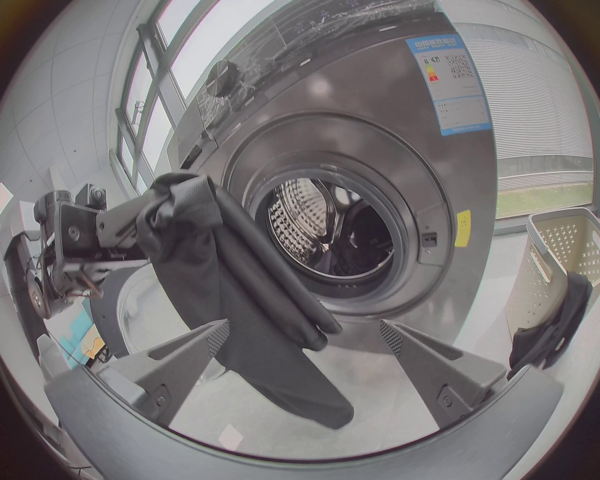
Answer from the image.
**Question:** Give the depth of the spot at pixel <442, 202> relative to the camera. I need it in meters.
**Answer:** 0.16 meters.

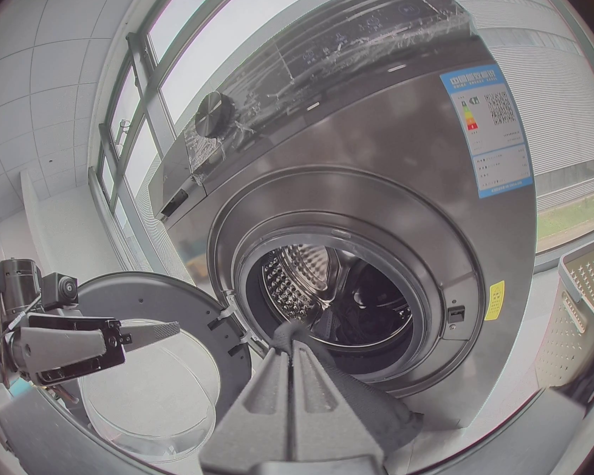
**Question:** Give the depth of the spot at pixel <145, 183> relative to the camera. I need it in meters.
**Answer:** 1.55 meters.

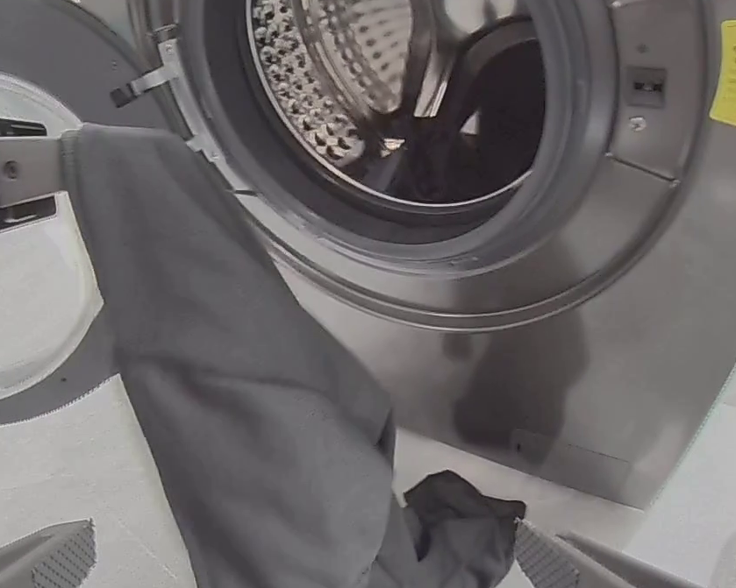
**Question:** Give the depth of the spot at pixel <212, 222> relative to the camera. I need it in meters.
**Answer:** 0.17 meters.

